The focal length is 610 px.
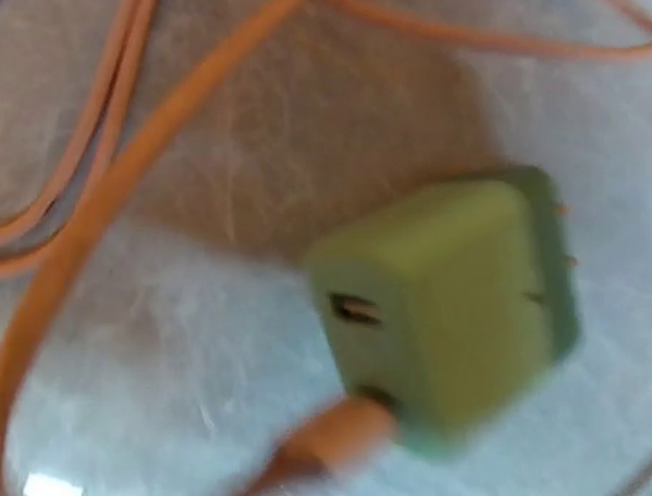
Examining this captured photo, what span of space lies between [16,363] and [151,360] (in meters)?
0.031

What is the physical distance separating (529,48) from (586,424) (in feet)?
0.326

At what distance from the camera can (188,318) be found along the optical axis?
12.4cm

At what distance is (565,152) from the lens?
0.443 feet

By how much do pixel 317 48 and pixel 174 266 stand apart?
0.053 metres

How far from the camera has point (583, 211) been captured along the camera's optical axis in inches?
5.46

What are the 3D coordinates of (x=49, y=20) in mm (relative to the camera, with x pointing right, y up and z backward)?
(-58, 46, -109)

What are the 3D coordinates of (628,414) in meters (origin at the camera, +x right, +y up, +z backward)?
(0.085, -0.047, -0.152)

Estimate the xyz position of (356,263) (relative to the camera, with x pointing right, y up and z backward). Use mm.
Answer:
(5, -3, -102)

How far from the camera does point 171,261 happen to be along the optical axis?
0.400 ft

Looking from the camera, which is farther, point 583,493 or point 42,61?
point 583,493

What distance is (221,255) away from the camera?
0.124m

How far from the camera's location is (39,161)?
4.45 inches

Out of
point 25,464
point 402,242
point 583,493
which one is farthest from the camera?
point 583,493

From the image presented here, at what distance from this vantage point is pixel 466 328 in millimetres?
101

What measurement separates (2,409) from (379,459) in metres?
0.089

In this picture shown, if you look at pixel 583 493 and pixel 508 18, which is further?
pixel 583 493

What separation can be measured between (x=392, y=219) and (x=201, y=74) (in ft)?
0.157

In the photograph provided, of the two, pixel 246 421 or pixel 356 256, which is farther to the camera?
pixel 246 421

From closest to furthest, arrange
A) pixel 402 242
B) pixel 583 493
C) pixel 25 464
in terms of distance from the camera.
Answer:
1. pixel 402 242
2. pixel 25 464
3. pixel 583 493

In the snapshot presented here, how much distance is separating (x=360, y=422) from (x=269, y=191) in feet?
0.162

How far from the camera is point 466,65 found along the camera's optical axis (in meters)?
0.127

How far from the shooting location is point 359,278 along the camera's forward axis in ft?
0.336
